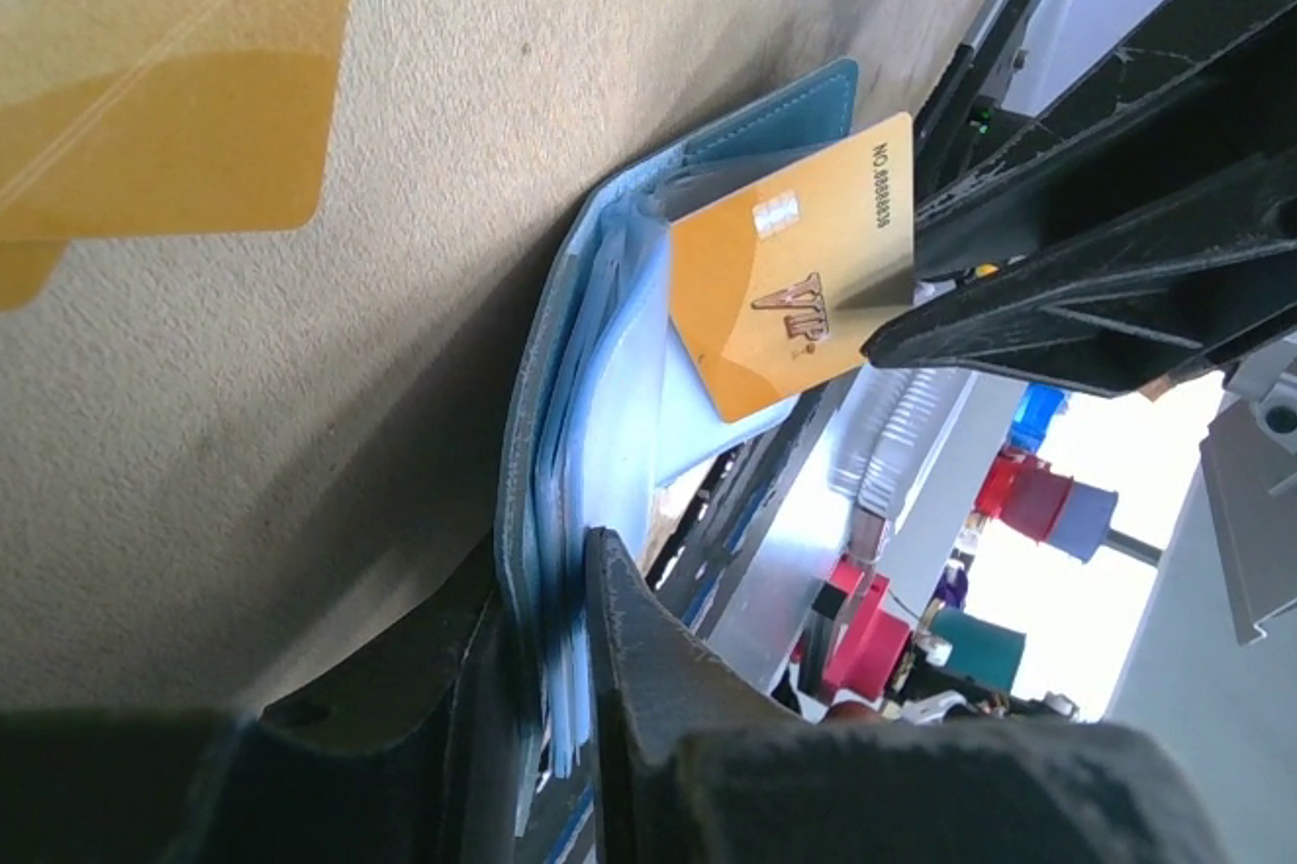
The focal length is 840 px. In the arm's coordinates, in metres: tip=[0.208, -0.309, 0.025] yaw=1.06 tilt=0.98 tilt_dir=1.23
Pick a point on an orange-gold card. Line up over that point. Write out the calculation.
Orange-gold card: pixel (792, 251)
Where the gripper would land: (468, 492)
Gap right in the picture ≈ 0.071 m
Gap up in the picture ≈ 0.027 m
Picture right, in the arm's axes = (cos(yaw), sin(yaw)) = (cos(1.06), sin(1.06)) = (0.489, 0.872)
Picture up, in the arm's axes = (-sin(yaw), cos(yaw)) = (-0.872, 0.489)
Move = gap right * picture right + gap up * picture up = 0.071 * (0.489, 0.872) + 0.027 * (-0.872, 0.489) = (0.011, 0.075) m
New position = tip + move = (0.208, -0.309) + (0.011, 0.075) = (0.219, -0.234) m
Distance to move = sqrt(0.011^2 + 0.075^2) = 0.076 m
Lined up to begin with (within 0.02 m)? 0.076 >= 0.02, so no
